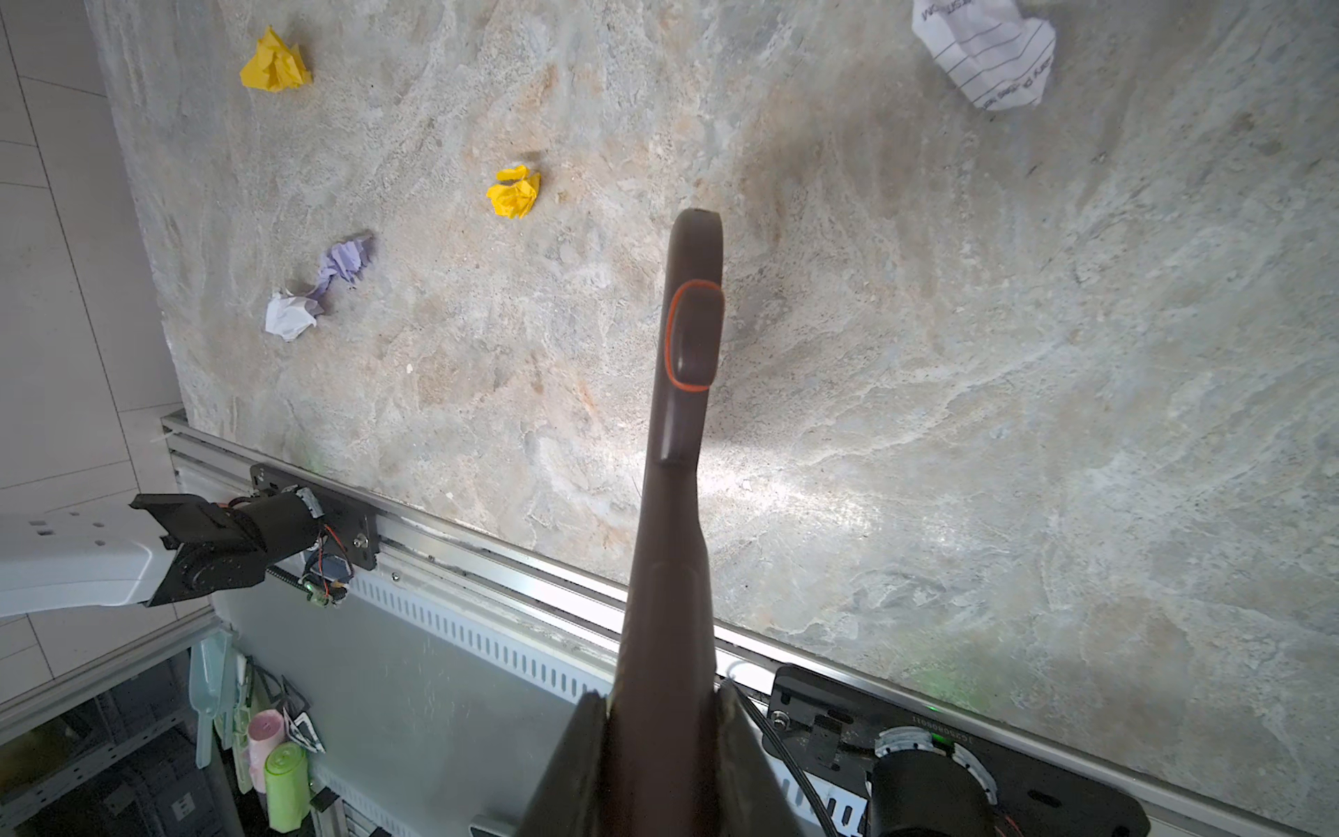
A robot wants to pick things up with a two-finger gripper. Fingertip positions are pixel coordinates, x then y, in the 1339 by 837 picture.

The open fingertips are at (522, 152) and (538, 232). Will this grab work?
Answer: Yes

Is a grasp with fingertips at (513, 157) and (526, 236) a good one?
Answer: Yes

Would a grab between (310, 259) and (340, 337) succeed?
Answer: Yes

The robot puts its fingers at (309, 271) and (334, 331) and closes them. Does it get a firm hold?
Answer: Yes

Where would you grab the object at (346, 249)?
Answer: [[307, 262], [337, 338]]

